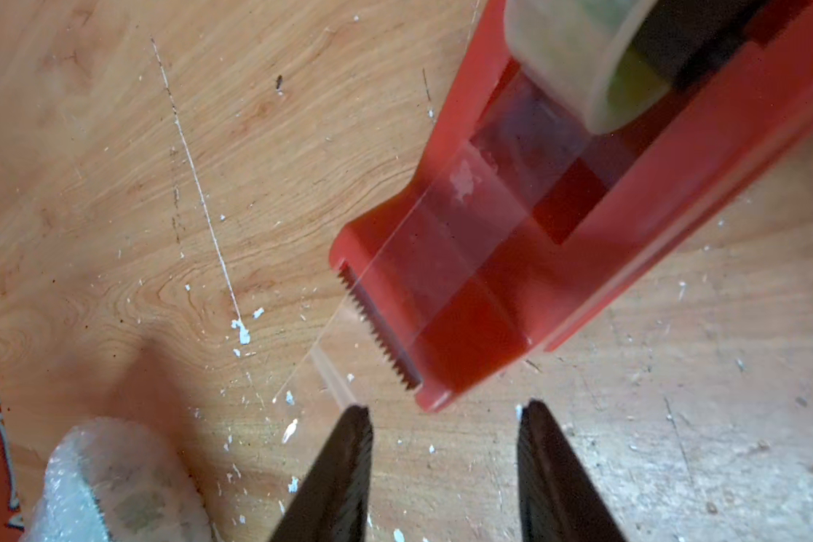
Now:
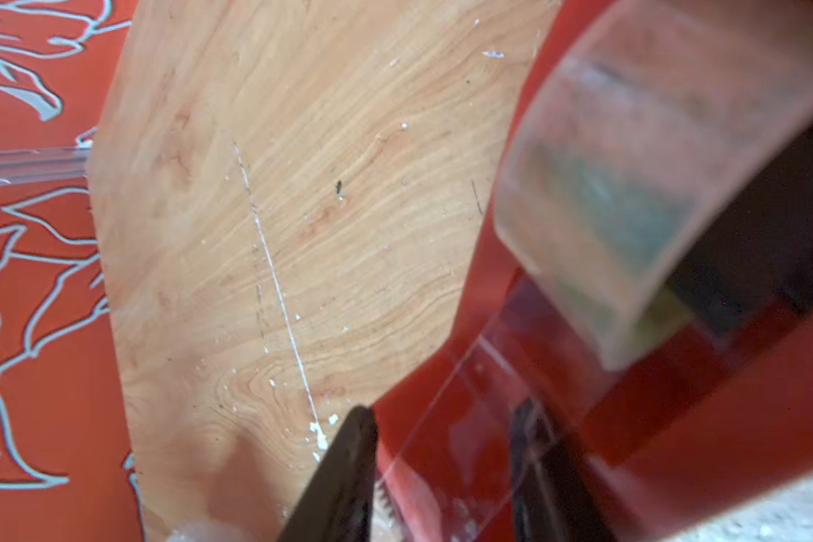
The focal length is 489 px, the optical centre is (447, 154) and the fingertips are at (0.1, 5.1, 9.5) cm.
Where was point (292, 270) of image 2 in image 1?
[219, 170]
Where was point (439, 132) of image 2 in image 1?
[393, 24]
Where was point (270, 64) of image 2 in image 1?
out of view
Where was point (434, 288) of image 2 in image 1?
[377, 173]
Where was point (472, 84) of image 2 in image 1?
out of view
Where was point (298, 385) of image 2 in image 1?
[218, 285]
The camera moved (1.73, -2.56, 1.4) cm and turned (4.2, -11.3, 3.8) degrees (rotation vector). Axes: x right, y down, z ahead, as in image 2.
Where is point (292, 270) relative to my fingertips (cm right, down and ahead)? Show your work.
Same point in image 1: (219, 170)
Lens distortion: small, but non-square pixels can throw off triangulation
Estimated depth ≈ 27.6 cm
Right of the camera ≈ -8.7 cm
Down from the camera ≈ 6.1 cm
Offset = (right, down, depth) - fingertips = (-8.7, 6.1, 27.6) - (0.1, 5.1, 9.5) = (-8.8, 1.0, 18.1) cm
Between the fingers? no
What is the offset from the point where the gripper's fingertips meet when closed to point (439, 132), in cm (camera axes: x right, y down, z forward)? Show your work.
Same point in image 1: (393, 24)
Lens distortion: small, but non-square pixels can throw off triangulation
Estimated depth ≈ 18.0 cm
Right of the camera = (x - centre x) · depth / focal length = (439 - 447) · 18.0 / 489 = -0.3 cm
Down from the camera = (y - centre y) · depth / focal length = (132 - 154) · 18.0 / 489 = -0.8 cm
Offset = (right, down, depth) - fingertips = (-0.3, -0.8, 18.0) - (0.1, 5.1, 9.5) = (-0.4, -5.9, 8.5) cm
Between the fingers? no
